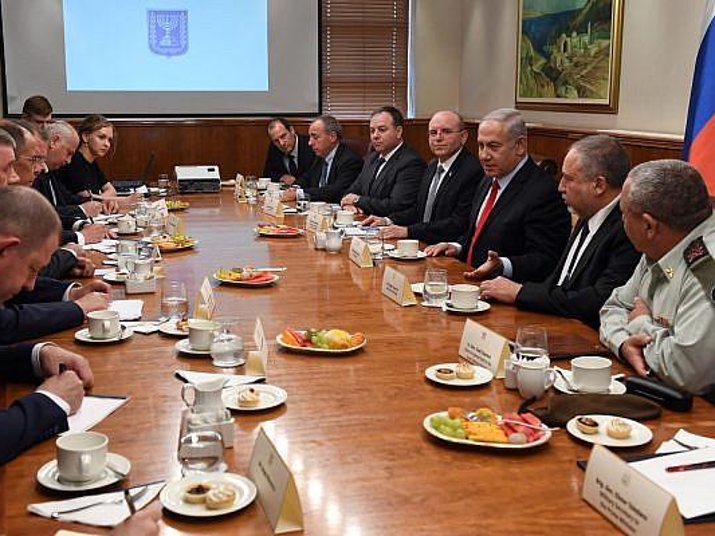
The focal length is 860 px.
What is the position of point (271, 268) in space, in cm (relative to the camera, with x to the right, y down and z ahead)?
(-36, 0, 361)

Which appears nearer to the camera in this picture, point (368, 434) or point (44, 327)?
point (368, 434)

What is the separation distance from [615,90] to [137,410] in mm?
4933

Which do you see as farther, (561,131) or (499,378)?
(561,131)

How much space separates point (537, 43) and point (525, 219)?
3.70 m

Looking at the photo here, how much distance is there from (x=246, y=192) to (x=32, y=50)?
3388mm

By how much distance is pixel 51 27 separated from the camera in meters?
8.25

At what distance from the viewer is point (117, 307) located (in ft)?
9.50

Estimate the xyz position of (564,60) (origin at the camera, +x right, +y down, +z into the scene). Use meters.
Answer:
(1.62, -1.63, 6.78)

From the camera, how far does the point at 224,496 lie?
149 cm

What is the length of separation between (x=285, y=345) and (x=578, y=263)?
1366mm

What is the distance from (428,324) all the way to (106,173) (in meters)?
6.64

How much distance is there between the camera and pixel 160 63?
848cm

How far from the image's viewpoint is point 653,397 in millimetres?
2004

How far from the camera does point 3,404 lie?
2.10 meters

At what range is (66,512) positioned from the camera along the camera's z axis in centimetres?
148

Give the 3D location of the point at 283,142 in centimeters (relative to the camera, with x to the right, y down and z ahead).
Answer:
(-68, -115, 790)

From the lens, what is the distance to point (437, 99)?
9170 millimetres

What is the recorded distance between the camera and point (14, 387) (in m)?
2.22

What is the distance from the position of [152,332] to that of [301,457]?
1.05 metres

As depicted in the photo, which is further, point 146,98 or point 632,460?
point 146,98

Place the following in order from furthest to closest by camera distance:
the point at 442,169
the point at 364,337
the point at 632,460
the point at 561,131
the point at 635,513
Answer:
the point at 561,131
the point at 442,169
the point at 364,337
the point at 632,460
the point at 635,513

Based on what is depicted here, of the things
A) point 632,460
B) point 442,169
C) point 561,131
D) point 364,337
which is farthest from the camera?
point 561,131
